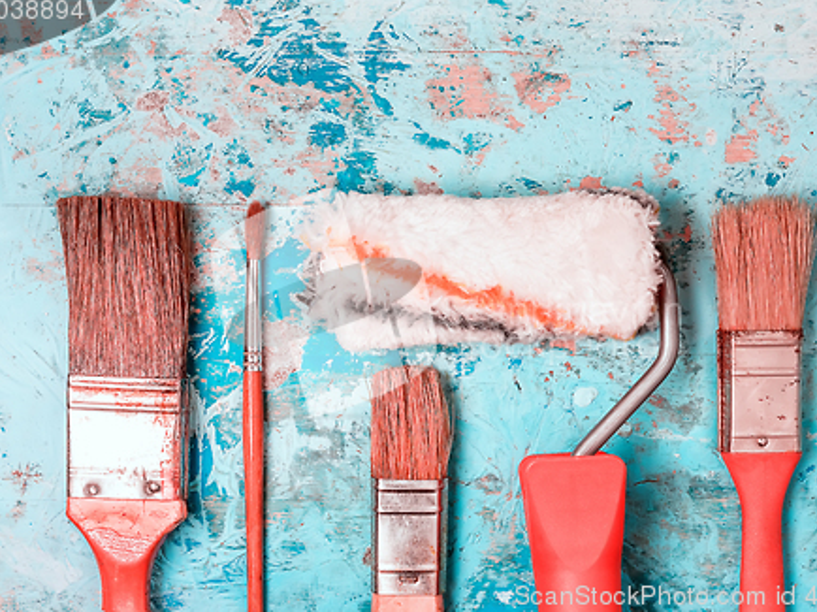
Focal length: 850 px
the brush bristle at pixel 125,287 grip opening: 36 mm
the white roller sleeve major axis length: 103 mm
spatial distance the metal ferrule at pixel 127,437 to the brush bristle at pixel 125,287: 45 mm
the brush bristle at pixel 125,287 longest visible dimension: 53 mm
